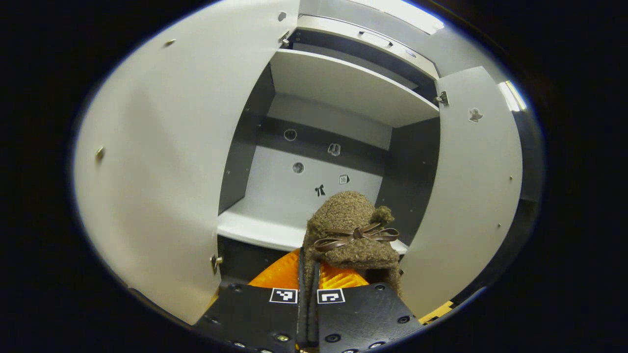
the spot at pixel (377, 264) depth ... 3.5in
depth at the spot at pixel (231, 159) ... 11.2in
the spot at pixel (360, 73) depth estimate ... 10.1in
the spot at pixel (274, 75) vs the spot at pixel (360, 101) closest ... The spot at pixel (274, 75)
